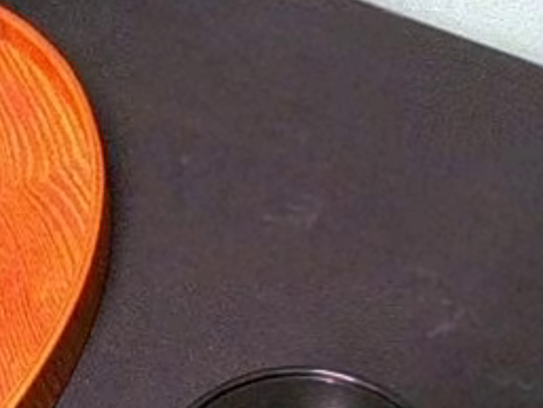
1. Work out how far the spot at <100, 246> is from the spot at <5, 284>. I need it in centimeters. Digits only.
3.3
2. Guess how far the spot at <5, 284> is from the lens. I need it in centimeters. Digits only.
26.9
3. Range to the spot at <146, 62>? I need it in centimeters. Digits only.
36.3
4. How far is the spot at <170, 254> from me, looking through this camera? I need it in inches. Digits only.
11.2
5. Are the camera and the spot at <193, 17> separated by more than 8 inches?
yes
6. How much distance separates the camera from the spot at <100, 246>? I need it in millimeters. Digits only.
273
